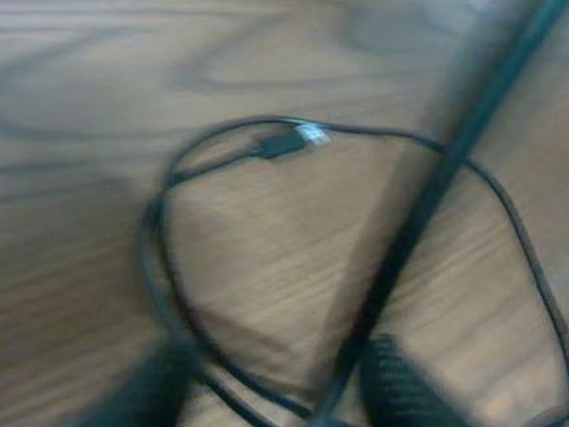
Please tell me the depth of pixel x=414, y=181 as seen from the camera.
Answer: 0.286 metres.
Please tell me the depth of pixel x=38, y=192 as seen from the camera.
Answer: 0.191 metres.
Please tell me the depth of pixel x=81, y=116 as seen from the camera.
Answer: 0.216 metres.
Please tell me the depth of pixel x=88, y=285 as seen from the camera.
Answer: 0.183 metres.
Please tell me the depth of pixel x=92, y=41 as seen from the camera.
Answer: 0.238 metres.
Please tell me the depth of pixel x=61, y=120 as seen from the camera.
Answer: 0.210 metres.
